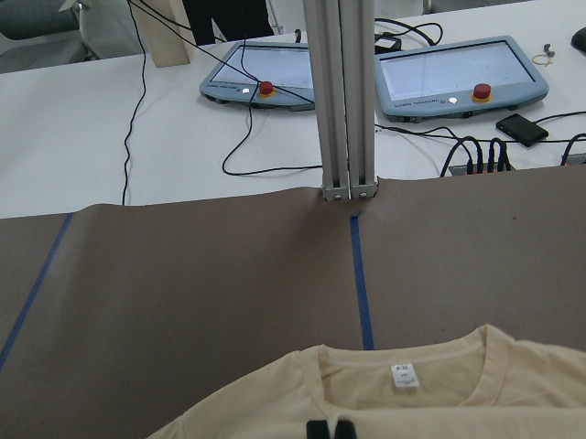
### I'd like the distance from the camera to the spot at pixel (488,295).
around 43.4 cm

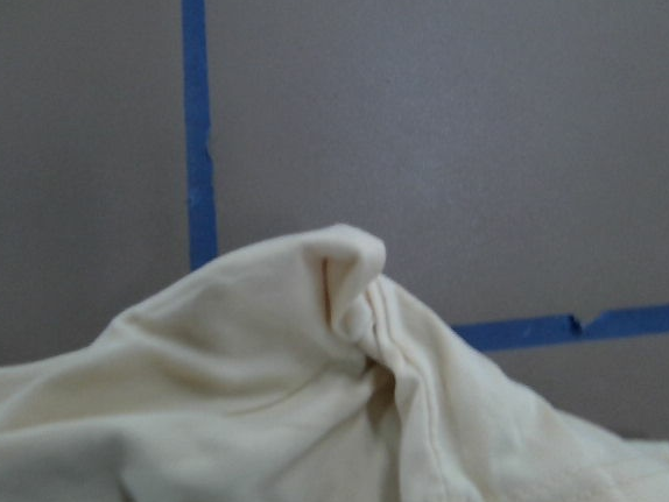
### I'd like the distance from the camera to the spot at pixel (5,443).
around 15.2 cm

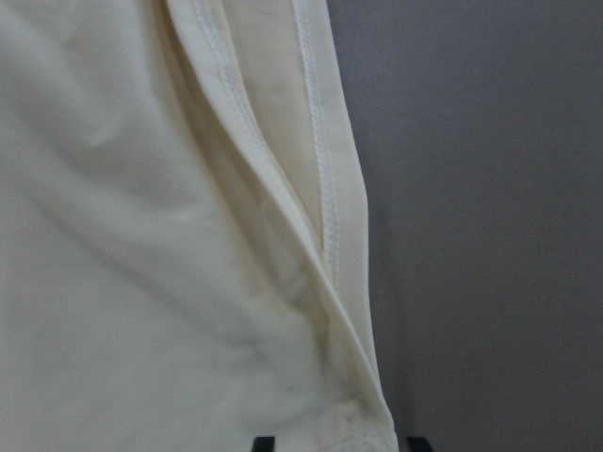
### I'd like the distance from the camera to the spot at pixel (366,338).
around 18.2 cm

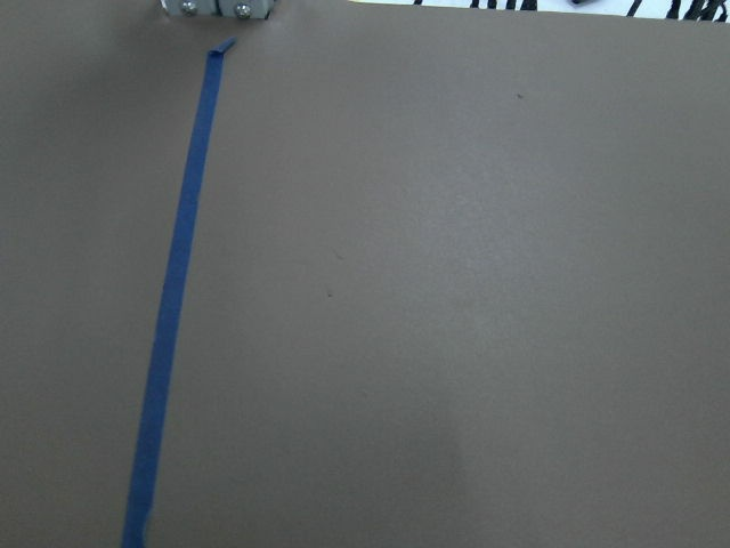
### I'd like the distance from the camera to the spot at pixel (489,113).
around 31.2 cm

